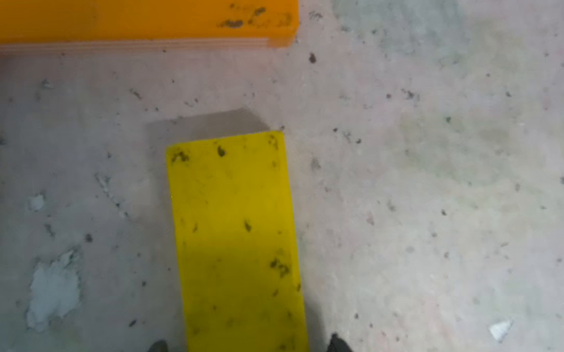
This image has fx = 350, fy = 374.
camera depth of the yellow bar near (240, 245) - 84 mm
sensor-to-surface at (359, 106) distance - 100 mm
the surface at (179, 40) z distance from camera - 84 mm
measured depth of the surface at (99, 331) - 94 mm
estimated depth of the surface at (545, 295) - 112 mm
